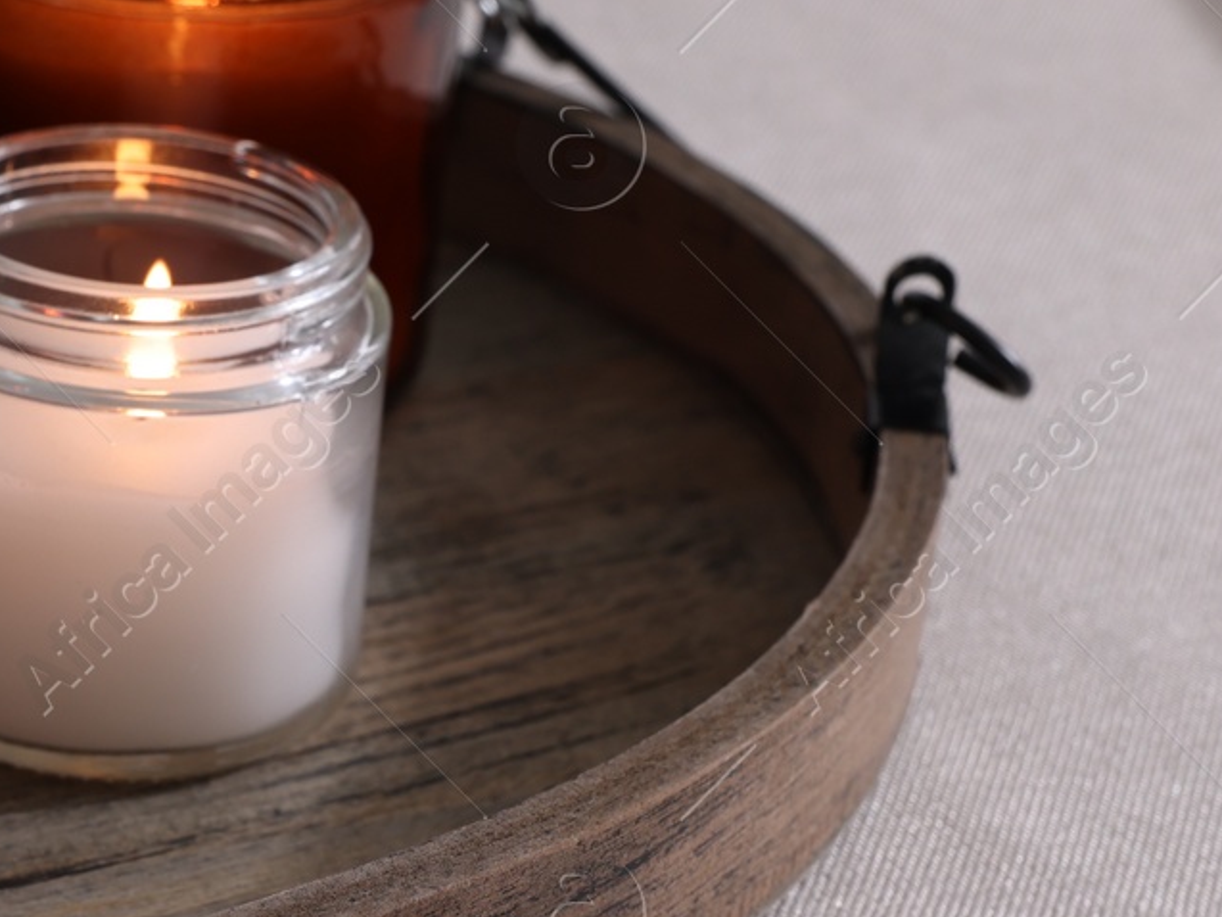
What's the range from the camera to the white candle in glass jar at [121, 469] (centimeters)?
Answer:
58.0
